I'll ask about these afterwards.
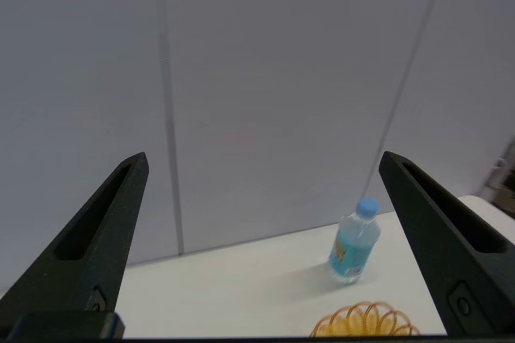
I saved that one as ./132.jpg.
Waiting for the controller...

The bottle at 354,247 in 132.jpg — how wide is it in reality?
6.1 cm
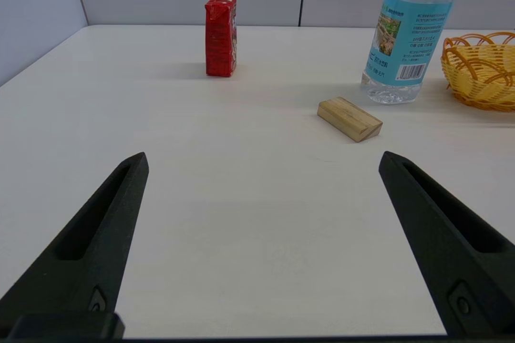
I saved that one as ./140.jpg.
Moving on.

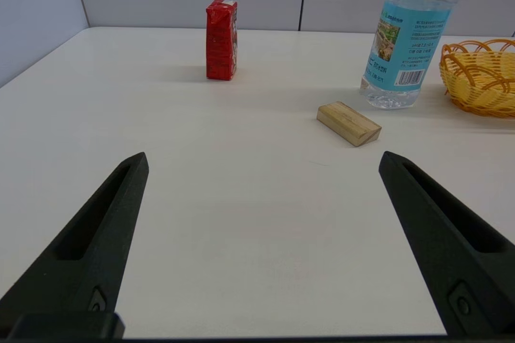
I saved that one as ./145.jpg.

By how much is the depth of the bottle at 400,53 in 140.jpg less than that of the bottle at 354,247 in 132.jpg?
19.1 cm
